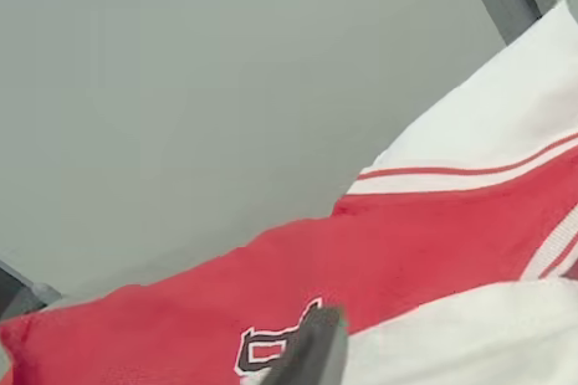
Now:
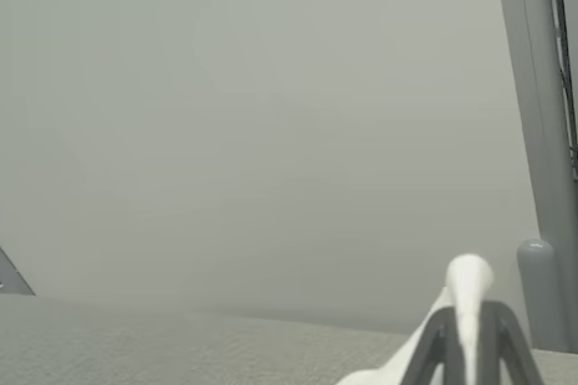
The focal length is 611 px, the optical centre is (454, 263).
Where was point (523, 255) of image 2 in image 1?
hidden
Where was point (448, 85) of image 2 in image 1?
out of view
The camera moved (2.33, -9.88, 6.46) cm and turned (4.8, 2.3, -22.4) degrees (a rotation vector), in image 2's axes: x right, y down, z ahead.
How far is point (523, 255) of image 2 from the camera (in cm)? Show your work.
Match in image 1: hidden, so can't triangulate
Estimated depth ≈ 61.6 cm
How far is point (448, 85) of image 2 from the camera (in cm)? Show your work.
Match in image 1: out of view, so can't triangulate
Estimated depth ≈ 55.7 cm
